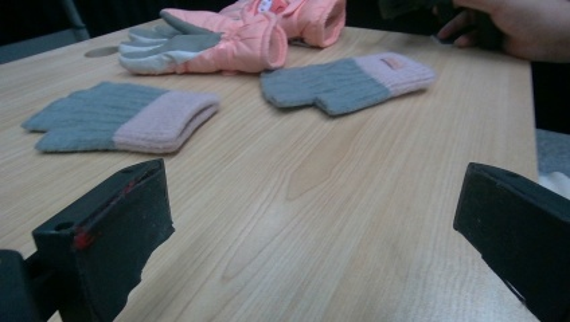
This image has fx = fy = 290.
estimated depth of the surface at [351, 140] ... 223mm
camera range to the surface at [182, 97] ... 253mm
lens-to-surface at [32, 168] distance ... 212mm
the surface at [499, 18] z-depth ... 318mm
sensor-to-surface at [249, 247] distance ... 152mm
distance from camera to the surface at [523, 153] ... 202mm
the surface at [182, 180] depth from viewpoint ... 195mm
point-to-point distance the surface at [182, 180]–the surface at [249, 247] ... 74mm
